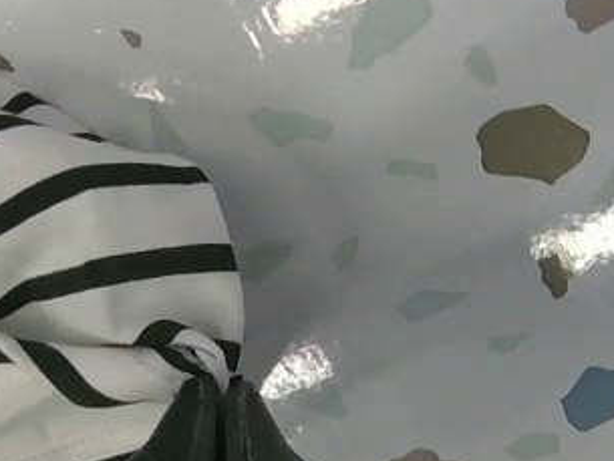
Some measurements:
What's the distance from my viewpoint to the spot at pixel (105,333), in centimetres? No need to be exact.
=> 18
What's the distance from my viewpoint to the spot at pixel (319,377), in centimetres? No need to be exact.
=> 19
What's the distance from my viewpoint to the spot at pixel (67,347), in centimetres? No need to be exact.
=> 18
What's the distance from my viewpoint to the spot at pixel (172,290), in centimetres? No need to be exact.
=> 17
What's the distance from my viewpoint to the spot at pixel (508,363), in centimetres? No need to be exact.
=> 18
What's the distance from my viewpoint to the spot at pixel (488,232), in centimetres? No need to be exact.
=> 17
